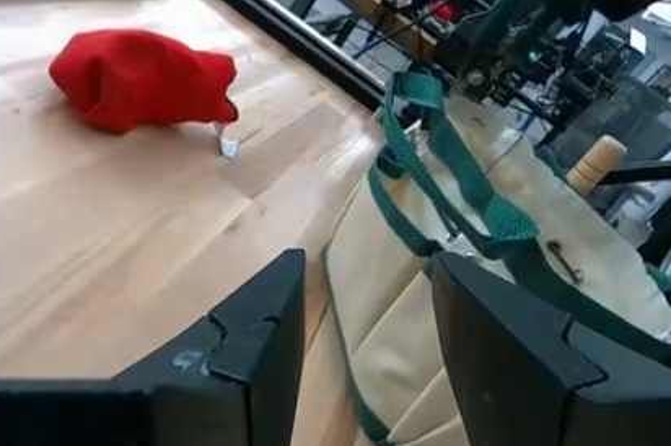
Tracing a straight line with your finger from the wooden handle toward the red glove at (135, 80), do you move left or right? left
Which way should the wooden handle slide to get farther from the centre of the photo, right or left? right
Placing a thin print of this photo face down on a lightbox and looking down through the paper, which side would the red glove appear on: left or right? right
